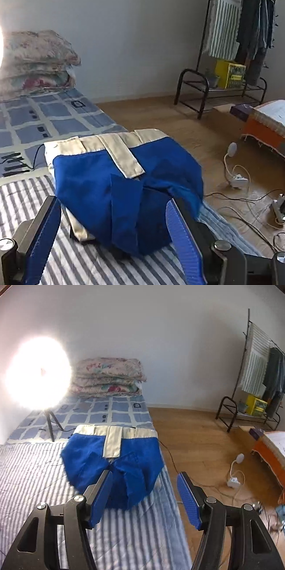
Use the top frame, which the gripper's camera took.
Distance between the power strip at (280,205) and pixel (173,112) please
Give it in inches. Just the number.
47.7
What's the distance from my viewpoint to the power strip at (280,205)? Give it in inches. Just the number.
40.6
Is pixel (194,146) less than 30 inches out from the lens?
nope
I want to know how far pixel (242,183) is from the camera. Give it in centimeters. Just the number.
117.8
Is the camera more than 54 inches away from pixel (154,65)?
yep
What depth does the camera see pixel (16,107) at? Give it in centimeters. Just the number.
90.1
